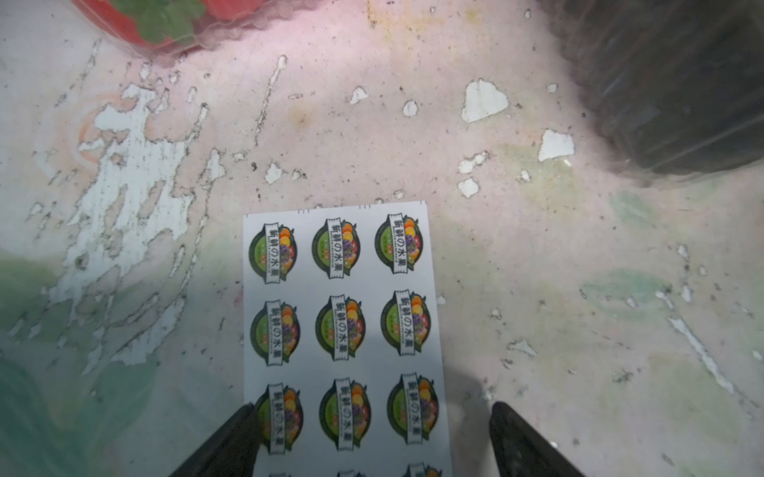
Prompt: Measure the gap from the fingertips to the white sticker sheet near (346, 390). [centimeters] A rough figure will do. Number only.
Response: 1

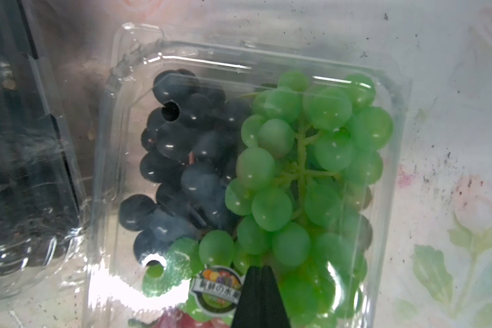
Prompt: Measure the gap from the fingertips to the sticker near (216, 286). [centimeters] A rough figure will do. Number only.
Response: 2

